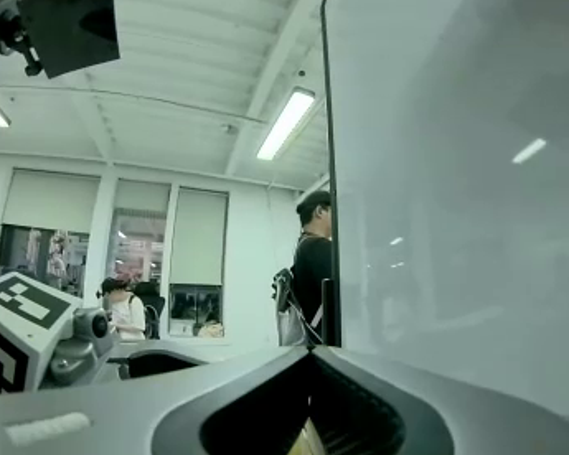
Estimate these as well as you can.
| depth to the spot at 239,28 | 1.58 metres |
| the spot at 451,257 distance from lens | 0.12 metres |
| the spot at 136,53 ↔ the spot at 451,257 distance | 2.60 metres |
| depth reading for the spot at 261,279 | 3.86 metres |
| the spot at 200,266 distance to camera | 3.68 metres |
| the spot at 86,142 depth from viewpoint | 2.91 metres |
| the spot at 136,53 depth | 1.73 metres |
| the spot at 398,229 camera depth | 0.18 metres |
